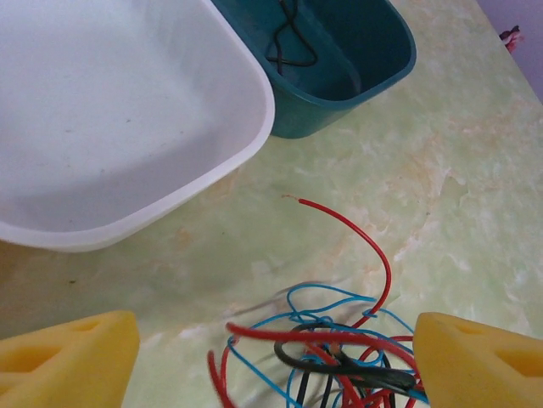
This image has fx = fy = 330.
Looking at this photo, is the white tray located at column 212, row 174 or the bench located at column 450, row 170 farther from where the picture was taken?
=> bench
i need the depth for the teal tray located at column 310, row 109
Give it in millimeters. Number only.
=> 216
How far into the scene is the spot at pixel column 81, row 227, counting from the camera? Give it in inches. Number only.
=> 7
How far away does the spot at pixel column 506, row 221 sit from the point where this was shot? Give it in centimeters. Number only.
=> 35
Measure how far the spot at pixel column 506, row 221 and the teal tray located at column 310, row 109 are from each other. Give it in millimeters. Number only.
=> 276
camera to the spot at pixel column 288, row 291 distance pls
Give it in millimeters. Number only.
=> 228
